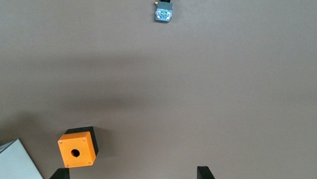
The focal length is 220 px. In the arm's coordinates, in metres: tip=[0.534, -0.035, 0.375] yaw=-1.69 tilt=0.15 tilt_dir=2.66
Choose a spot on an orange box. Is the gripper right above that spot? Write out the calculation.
Orange box: pixel (78, 149)
Where the gripper would land: (150, 76)
Offset right in the image: about -0.174 m
Offset up in the image: about -0.169 m
Image right, in the arm's axes = (cos(yaw), sin(yaw)) = (cos(-1.69), sin(-1.69)) = (-0.119, -0.993)
Image up, in the arm's axes = (-sin(yaw), cos(yaw)) = (0.993, -0.119)
Move = offset right * image right + offset up * image up = -0.174 * (-0.119, -0.993) + (-0.169) * (0.993, -0.119) = (-0.147, 0.193) m
New position = tip + move = (0.534, -0.035) + (-0.147, 0.193) = (0.387, 0.158) m
Distance to move = sqrt((-0.147)^2 + 0.193^2) = 0.243 m
Lined up (within 0.02 m)? 0.243 >= 0.02, so no
